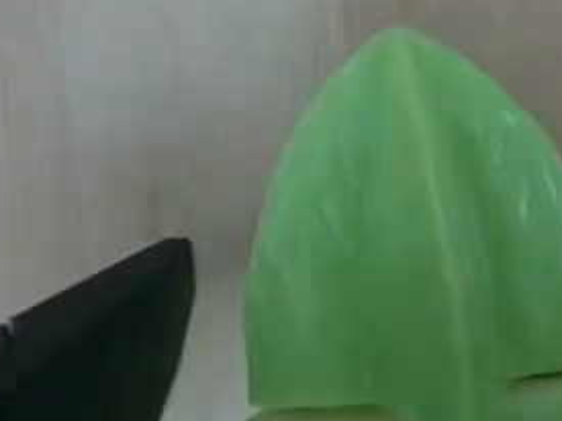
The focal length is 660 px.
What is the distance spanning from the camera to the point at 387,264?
0.270 feet

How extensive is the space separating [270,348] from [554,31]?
0.07 metres

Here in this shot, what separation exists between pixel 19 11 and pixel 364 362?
8.0 centimetres

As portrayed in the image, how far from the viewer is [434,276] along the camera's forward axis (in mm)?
81

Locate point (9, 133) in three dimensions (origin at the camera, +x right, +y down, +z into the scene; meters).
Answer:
(-0.045, -0.013, 0.118)

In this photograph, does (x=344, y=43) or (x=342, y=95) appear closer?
(x=342, y=95)

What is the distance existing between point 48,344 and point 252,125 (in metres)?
0.05

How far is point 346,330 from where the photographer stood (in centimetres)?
8.5

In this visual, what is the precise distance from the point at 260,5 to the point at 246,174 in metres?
0.03

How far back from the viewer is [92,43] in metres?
0.11

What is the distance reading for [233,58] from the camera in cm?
11.0

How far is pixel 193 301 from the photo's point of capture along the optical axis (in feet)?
0.38

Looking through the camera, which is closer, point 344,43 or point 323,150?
point 323,150

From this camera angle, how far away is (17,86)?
116 mm

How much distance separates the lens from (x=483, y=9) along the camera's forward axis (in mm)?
104

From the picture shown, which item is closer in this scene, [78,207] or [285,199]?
[285,199]

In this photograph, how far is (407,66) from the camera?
0.08 metres

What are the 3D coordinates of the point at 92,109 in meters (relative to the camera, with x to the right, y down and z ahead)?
(-0.031, -0.017, 0.115)

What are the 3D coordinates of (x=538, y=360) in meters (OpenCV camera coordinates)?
(0.033, 0.019, 0.083)

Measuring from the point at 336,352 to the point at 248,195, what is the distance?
1.51 inches

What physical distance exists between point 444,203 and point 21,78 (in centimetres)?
7.6
